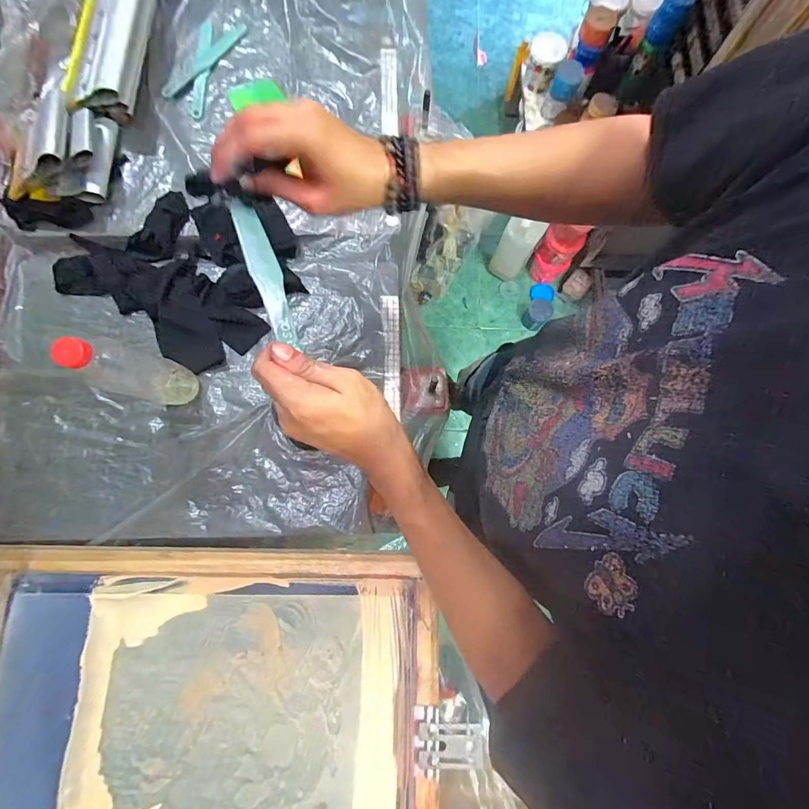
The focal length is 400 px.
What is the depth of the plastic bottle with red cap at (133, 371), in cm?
53.0
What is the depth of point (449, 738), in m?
0.504
